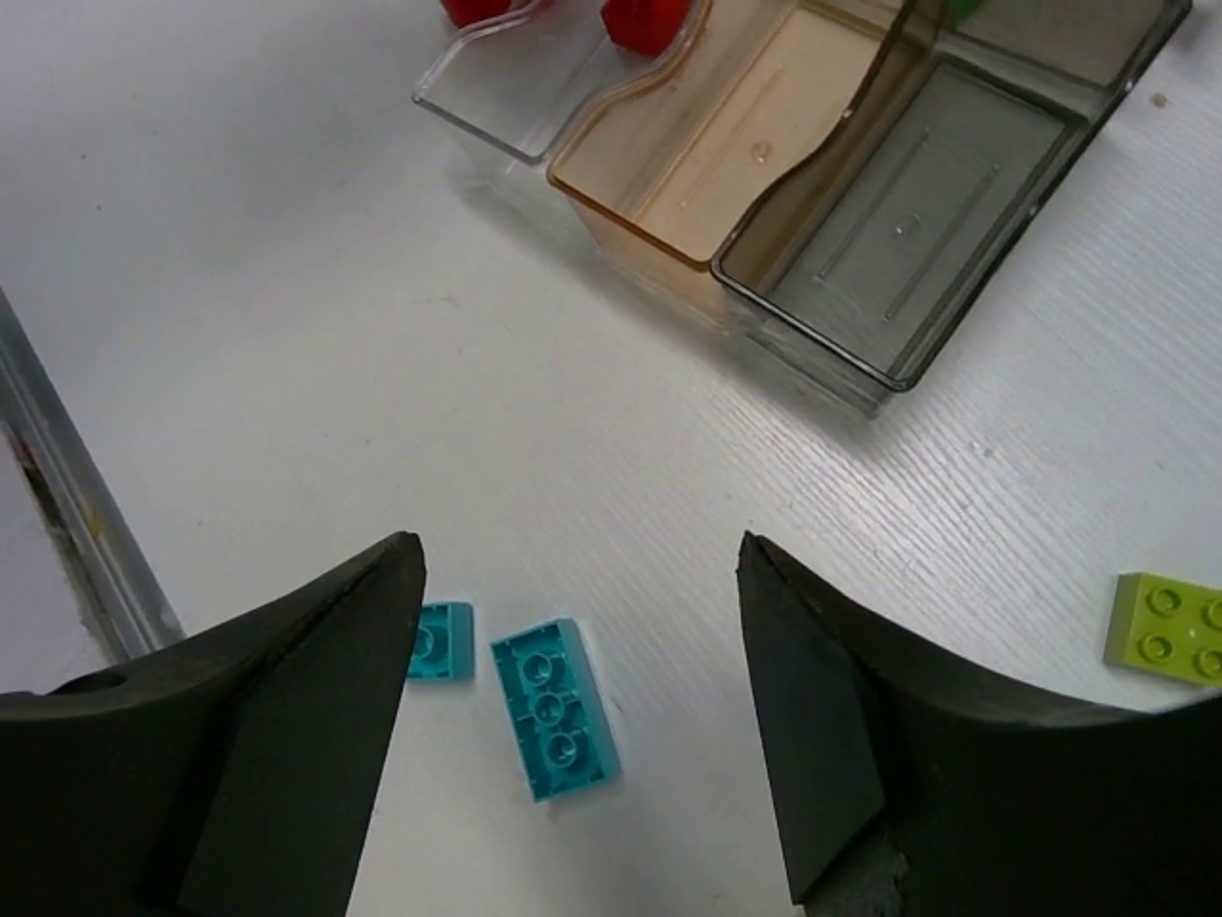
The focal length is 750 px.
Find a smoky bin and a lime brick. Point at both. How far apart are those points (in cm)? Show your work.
Smoky bin: pixel (839, 362), depth ≈ 25.1 cm
Lime brick: pixel (1169, 629), depth ≈ 24.5 cm
Difference across the image ≈ 14.0 cm
Depth difference = 25.1 − 24.5 = 0.6 cm
Distance = √(difference across the image² + depth difference²) = √(14.0² + 0.6²) = 14.0 cm
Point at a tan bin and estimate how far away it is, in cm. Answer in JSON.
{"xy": [667, 211], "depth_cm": 34.0}
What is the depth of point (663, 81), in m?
0.305
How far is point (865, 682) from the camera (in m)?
0.080
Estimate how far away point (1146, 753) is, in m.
0.042
